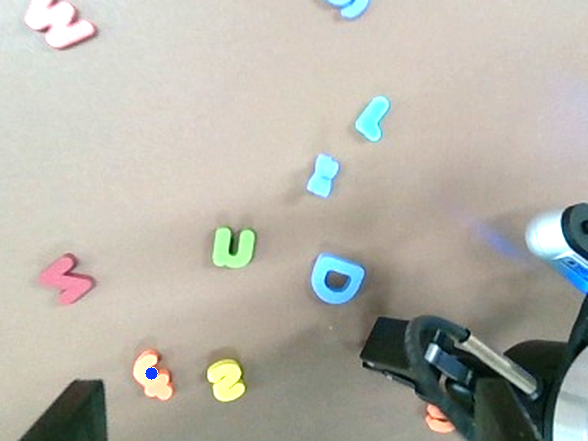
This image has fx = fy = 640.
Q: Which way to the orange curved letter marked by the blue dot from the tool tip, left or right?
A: Left.
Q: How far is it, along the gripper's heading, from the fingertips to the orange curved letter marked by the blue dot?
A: 215 mm.
